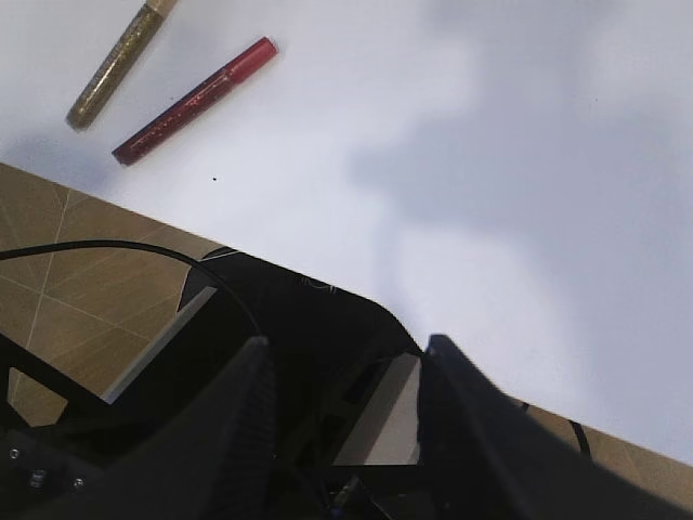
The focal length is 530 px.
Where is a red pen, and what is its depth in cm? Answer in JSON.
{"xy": [242, 67], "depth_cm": 33.7}
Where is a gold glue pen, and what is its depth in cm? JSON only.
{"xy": [147, 21], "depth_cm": 35.1}
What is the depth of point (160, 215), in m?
0.36
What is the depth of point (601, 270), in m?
0.30
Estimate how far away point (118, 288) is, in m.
1.26
